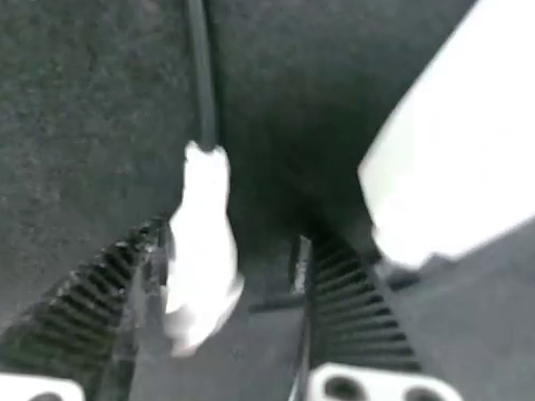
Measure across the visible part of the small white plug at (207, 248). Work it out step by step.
Physical size ≈ 1.8 cm
Edge pixels: (169, 248), (237, 248)
Size in pixels = 237 − 169 = 68 px
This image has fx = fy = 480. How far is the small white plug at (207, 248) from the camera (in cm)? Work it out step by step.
Distance = focal length × physical size / size in pixels = 480 × 1.8 / 68 = 12.7 cm
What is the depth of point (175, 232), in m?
0.12
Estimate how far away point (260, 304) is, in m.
0.14
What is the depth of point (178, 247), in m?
0.12
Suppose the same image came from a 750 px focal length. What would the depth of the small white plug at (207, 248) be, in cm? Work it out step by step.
Distance = focal length × physical size / size in pixels = 750 × 1.8 / 68 = 19.9 cm
